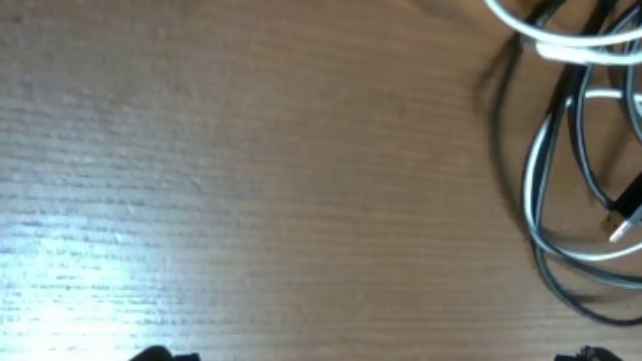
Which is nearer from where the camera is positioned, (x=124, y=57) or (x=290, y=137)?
(x=124, y=57)

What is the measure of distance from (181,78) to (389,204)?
95 millimetres

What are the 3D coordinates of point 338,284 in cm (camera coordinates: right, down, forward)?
(0.8, 4.2, 23.5)

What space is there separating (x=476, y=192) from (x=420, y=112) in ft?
0.16

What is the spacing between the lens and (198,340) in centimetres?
22.0

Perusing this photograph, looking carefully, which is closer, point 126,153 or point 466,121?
point 126,153

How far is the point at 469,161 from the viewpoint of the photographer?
0.24 meters

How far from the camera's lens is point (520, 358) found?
29.9cm

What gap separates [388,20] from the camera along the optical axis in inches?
7.93

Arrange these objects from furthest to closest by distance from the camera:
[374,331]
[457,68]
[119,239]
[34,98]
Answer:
[374,331] → [457,68] → [119,239] → [34,98]

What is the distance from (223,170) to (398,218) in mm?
76

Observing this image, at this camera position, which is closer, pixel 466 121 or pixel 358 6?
pixel 358 6

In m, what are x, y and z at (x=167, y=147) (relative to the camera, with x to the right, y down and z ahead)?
(-0.049, -0.011, 0.190)

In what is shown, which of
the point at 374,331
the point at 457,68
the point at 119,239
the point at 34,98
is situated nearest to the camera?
the point at 34,98

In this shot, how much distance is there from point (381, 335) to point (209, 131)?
12.2cm

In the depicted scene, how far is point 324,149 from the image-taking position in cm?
21.1

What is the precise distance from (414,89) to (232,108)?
6.9 centimetres

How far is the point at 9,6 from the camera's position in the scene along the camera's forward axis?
0.527 ft

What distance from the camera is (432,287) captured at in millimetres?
256

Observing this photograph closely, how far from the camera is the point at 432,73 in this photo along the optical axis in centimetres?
21.6

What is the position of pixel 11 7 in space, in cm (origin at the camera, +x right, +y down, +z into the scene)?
(-8.2, -4.6, 16.1)

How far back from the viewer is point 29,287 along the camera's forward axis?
7.49 inches

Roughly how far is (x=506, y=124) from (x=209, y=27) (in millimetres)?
129
